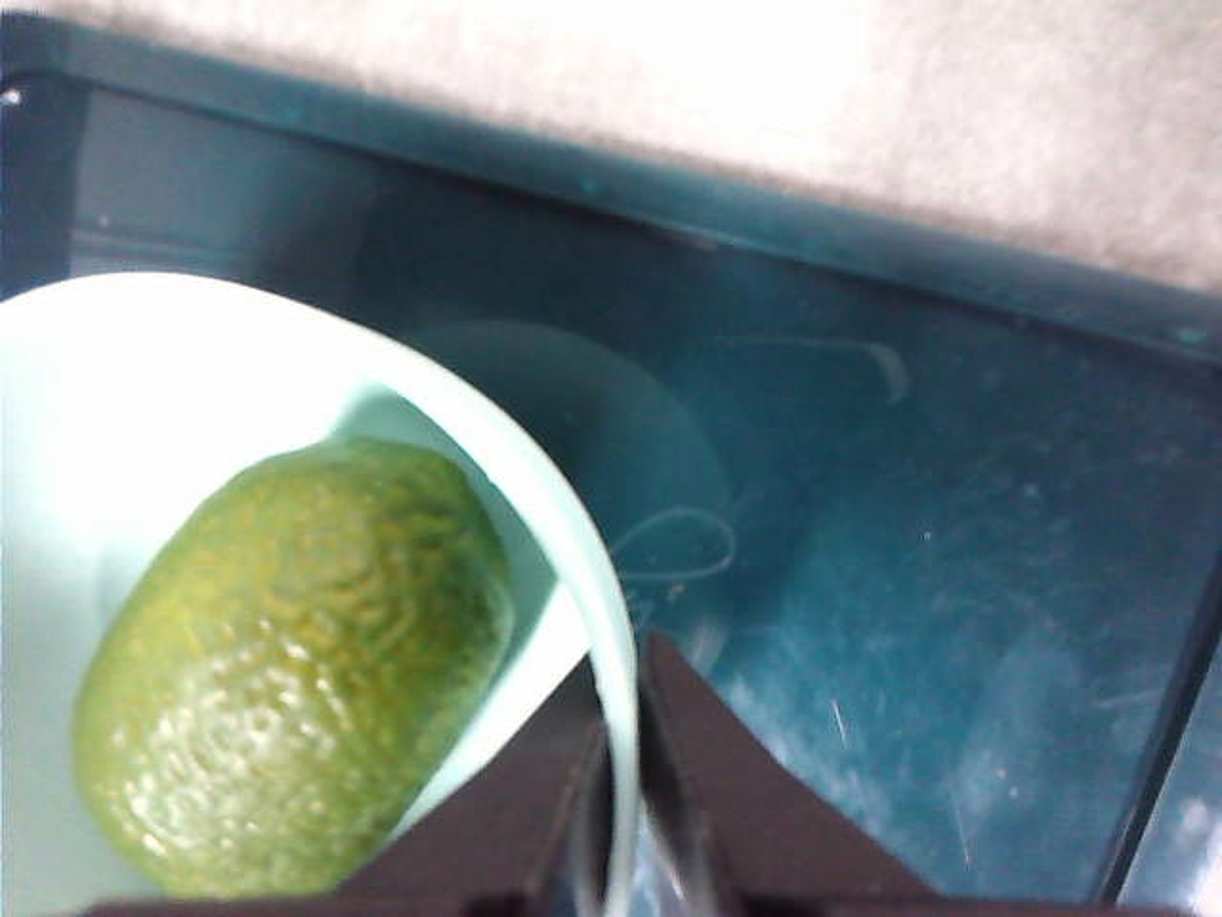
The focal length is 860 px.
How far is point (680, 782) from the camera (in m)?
0.084
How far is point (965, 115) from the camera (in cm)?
13.8
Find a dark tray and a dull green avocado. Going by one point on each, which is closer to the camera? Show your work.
Dark tray: pixel (917, 478), depth: about 14.3 cm
Dull green avocado: pixel (287, 669), depth: about 10.9 cm
Depths: 10.9 < 14.3
Closer: dull green avocado
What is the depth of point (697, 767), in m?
0.085
